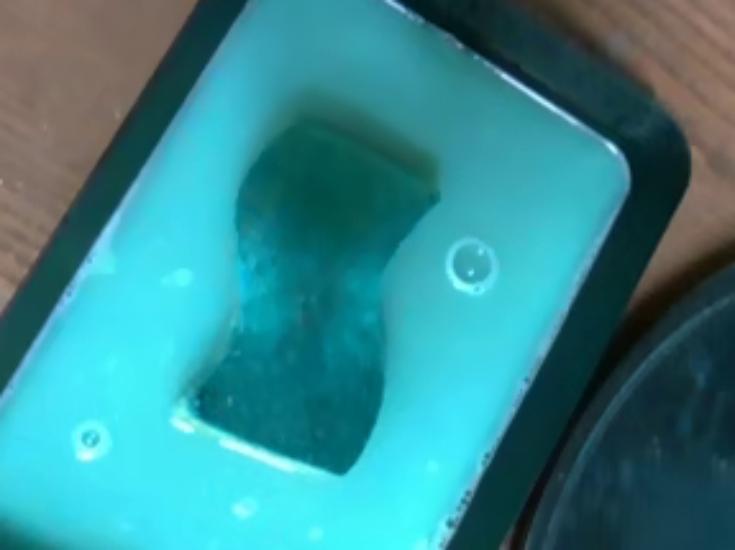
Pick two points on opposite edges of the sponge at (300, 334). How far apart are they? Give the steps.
Real size ~ 12.3 cm
Edges: (270, 448), (353, 136)
Size in the image = sqrt((353 - 270)**2 + (448 - 136)**2) = 323 px
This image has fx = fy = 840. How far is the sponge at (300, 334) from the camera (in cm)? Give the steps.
Distance from the camera = focal length * real size / size in the image = 840 * 12.3 / 323 = 32.0 cm
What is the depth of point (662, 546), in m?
0.353
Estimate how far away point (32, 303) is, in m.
0.295
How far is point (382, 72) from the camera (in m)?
0.329
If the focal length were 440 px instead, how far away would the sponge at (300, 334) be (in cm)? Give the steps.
Distance from the camera = focal length * real size / size in the image = 440 * 12.3 / 323 = 16.8 cm
